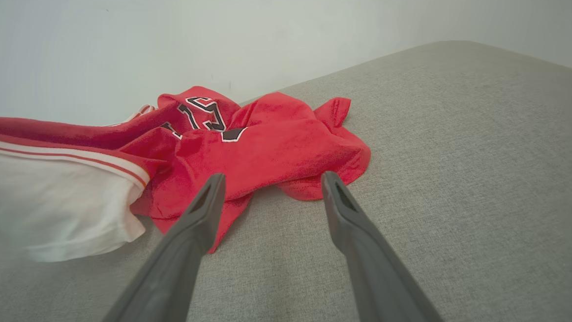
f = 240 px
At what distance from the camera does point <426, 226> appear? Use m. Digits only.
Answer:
0.168
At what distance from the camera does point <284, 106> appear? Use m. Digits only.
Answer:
0.278
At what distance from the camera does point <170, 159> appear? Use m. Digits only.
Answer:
0.273
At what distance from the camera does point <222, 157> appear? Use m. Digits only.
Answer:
0.255
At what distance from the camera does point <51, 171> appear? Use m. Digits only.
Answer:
0.195
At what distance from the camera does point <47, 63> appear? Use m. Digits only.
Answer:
0.578
